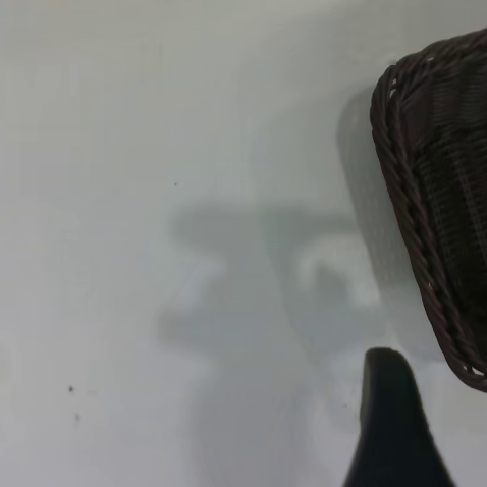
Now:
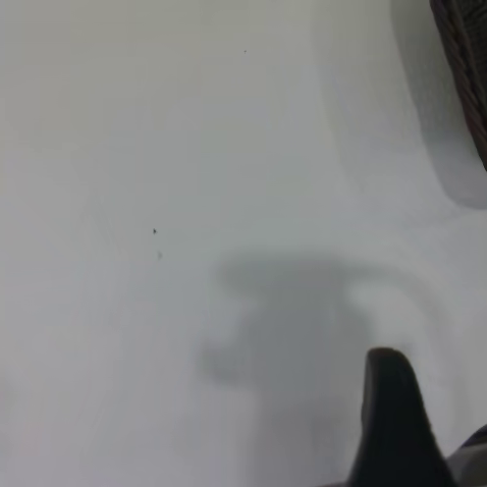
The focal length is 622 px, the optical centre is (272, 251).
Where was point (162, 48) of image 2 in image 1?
[74, 172]
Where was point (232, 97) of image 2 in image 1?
[158, 230]
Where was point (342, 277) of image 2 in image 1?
[285, 439]
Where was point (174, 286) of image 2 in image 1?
[89, 452]
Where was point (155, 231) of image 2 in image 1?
[66, 387]
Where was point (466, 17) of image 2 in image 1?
[420, 149]
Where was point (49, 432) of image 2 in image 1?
out of view
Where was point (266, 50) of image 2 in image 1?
[196, 177]
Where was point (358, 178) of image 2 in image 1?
[302, 325]
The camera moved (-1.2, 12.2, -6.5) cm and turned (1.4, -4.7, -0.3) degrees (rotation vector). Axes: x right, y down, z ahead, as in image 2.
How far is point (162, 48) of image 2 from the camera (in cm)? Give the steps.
In image 1: (74, 172)
Lens distortion: small
Without the rotation = (74, 172) rotated by (-1.4, 4.7, 0.3) degrees = (130, 188)
Shift in y = 188 − 48 = 140 px
Pixels from centre = 188 − 251 = -63 px
Depth = (focal length × move down − pixels from centre × move ahead) / shift = (622 × 12.2 − (-63) × (-6.5)) / 140 = (7588.4 − 409.5) / 140 = 7178.9 / 140 = 51.3 cm
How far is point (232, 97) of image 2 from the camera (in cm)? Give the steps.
In image 1: (158, 230)
Lens distortion: small
Without the rotation = (158, 230) rotated by (-1.4, 4.7, 0.3) degrees = (210, 245)
Shift in y = 245 − 97 = 148 px
Pixels from centre = 245 − 251 = -6 px
Depth = (focal length × move down − pixels from centre × move ahead) / shift = (622 × 12.2 − (-6) × (-6.5)) / 148 = (7588.4 − 39) / 148 = 7549.4 / 148 = 51.0 cm
